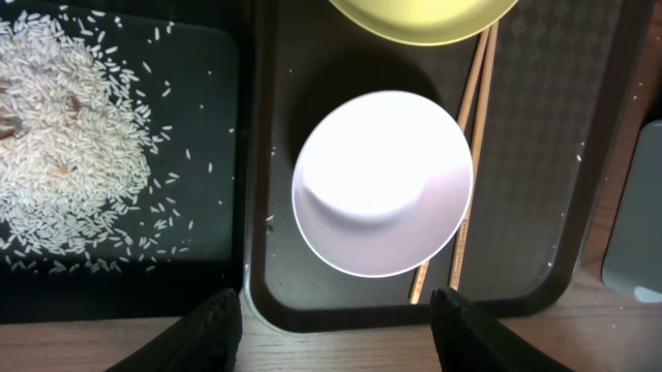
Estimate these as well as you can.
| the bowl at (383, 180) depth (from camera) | 254 mm |
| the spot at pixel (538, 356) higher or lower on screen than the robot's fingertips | lower |
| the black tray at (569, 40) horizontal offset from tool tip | right by 188 mm |
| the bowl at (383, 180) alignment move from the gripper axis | right by 38 mm, down by 35 mm |
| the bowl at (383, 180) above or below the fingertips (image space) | above |
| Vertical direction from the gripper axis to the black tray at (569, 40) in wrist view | up |
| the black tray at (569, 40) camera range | 265 mm |
